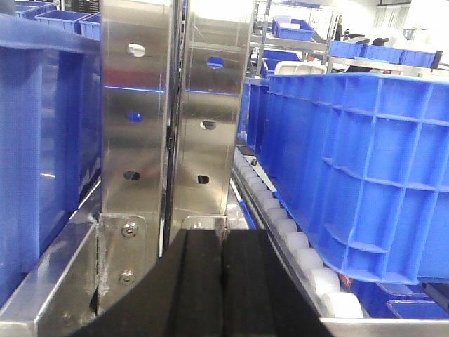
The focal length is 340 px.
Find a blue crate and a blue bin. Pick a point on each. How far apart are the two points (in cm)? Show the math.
Blue crate: at (50, 88), depth ~ 23.7 cm
Blue bin: at (359, 171), depth ~ 26.7 cm
Gap across the image ~ 23.0 cm
Depth gap = 26.7 - 23.7 = 3.0 cm
Total distance = sqrt(gap across the image**2 + depth gap**2) = sqrt(23.0**2 + 3.0**2) = 23.2 cm
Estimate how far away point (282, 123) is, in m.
0.507
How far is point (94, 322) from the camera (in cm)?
6.6
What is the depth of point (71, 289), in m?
0.249
